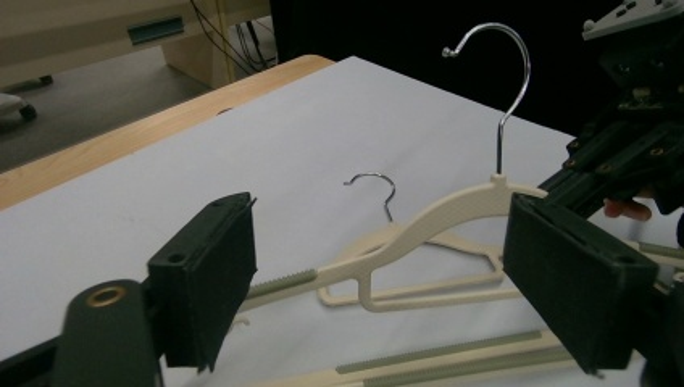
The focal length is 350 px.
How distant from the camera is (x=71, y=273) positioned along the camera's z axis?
0.906 feet

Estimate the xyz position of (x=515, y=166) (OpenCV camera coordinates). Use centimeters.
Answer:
(19.8, -3.1, 40.0)

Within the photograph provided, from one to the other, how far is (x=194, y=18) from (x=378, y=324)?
154.5 centimetres

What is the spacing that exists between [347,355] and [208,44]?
1.686 meters

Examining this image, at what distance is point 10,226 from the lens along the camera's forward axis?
307 mm

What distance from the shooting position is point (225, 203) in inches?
3.68

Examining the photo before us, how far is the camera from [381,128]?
0.451m

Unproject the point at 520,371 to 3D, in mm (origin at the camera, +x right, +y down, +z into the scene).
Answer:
(119, 119, 232)

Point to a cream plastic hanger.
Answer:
(452, 207)

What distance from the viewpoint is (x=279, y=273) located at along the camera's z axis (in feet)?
0.933

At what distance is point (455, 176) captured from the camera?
1.261 feet

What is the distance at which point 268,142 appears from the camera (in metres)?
0.417

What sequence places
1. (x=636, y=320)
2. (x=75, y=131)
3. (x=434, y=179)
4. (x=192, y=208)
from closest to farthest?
(x=636, y=320), (x=192, y=208), (x=434, y=179), (x=75, y=131)

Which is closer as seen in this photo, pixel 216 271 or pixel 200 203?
pixel 216 271

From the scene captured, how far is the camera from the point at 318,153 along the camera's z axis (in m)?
0.406

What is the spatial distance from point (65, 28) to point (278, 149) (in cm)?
118.6

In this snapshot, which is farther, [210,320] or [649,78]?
[649,78]

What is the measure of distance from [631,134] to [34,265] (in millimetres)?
442
